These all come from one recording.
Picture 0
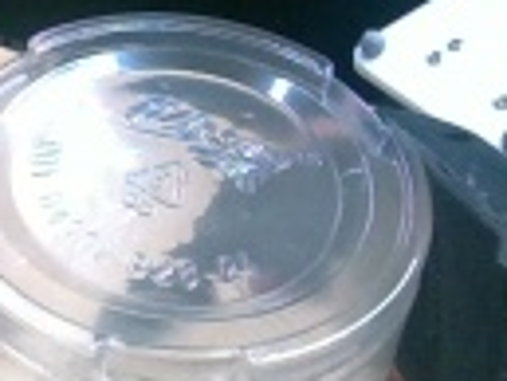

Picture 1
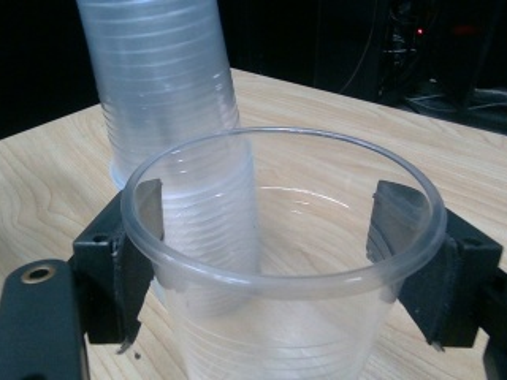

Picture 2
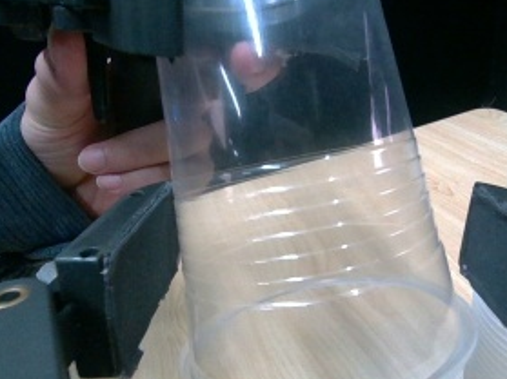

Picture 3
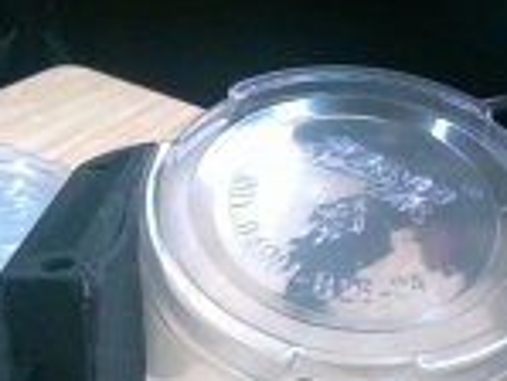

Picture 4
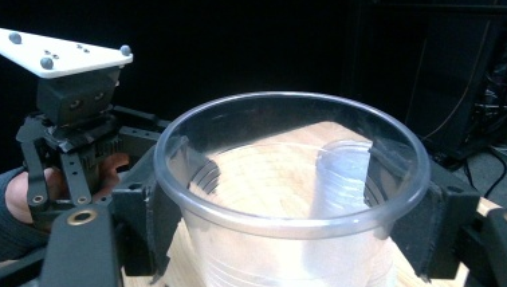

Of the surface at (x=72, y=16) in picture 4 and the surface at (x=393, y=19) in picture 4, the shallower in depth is the surface at (x=72, y=16) in picture 4.
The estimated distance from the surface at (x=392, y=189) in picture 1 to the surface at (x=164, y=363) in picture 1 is 15.5 cm.
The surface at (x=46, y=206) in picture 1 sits 29.4 cm from the camera.
